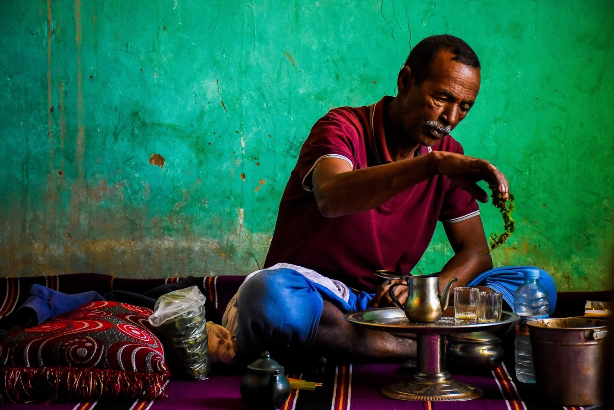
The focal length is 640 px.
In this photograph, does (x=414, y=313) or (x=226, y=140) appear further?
(x=226, y=140)

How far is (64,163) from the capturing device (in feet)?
13.5

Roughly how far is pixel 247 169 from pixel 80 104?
1.16m

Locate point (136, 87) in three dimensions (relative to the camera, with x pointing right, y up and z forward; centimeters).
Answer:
(-111, 76, 412)

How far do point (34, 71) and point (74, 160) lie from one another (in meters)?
0.63

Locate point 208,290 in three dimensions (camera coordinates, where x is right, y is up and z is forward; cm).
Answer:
(-60, -52, 383)

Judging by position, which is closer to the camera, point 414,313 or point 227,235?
point 414,313

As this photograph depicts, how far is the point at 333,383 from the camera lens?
98.0 inches

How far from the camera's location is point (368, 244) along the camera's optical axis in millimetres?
2992

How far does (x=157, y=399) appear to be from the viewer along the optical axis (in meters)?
2.32

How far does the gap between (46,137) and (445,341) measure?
3.00 m

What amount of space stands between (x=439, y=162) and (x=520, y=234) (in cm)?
224

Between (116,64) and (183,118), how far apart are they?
55 cm

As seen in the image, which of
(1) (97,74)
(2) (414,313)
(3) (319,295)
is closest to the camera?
(2) (414,313)

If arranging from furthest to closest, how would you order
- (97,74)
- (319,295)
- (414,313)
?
1. (97,74)
2. (319,295)
3. (414,313)

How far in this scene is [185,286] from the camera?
11.7ft

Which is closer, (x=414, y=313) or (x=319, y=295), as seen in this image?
(x=414, y=313)

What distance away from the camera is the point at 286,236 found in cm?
308

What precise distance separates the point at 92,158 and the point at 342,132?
1.97 metres

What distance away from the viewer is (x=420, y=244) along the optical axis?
10.5ft

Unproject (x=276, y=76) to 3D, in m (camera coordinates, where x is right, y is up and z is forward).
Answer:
(-0.20, 0.84, 4.18)

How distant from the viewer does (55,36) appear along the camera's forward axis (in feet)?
13.5

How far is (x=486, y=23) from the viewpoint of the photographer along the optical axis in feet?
13.9
